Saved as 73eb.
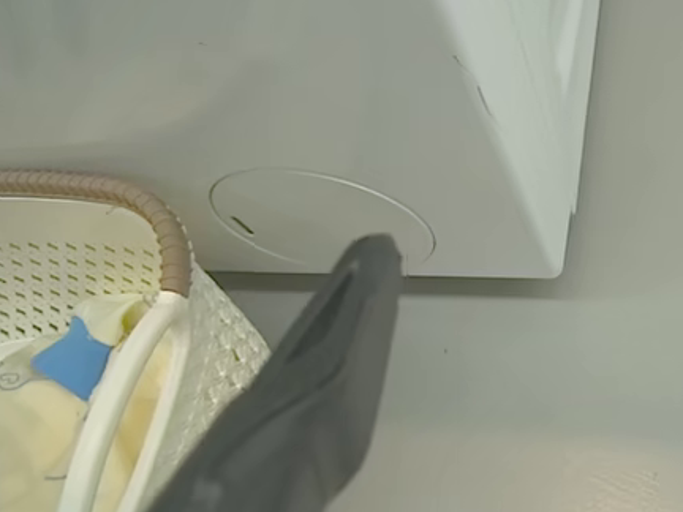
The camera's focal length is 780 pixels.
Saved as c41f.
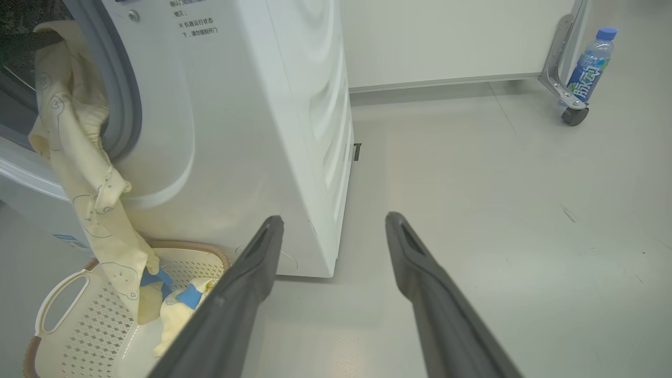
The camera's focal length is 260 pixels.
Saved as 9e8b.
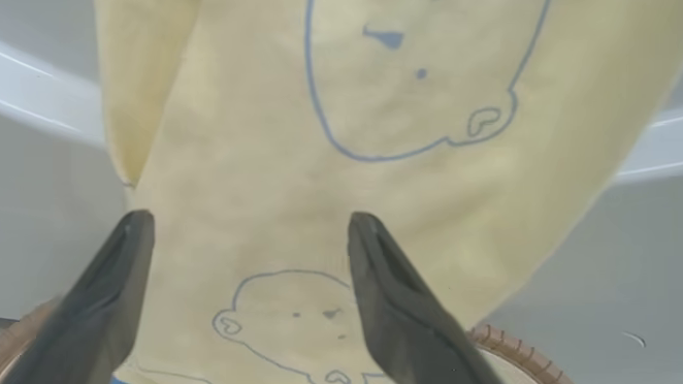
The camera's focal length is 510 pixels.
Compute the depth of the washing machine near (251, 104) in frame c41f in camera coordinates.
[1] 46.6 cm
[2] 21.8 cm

[2]

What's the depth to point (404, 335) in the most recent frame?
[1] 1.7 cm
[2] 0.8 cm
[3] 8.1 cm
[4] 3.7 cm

[3]

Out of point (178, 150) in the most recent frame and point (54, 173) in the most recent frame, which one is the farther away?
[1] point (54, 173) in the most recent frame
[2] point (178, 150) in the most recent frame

[1]

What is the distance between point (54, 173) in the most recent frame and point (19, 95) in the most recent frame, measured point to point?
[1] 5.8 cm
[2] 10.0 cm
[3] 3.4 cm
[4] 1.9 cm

[3]

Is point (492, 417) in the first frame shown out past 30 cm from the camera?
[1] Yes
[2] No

[1]

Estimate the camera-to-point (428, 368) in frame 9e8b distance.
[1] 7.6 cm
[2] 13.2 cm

[1]

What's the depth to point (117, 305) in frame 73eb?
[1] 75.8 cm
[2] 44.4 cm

[2]

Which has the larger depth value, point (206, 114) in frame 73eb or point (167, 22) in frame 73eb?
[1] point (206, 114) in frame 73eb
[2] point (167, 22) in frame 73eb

[1]

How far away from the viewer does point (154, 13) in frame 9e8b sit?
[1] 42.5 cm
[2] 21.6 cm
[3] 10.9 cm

[3]

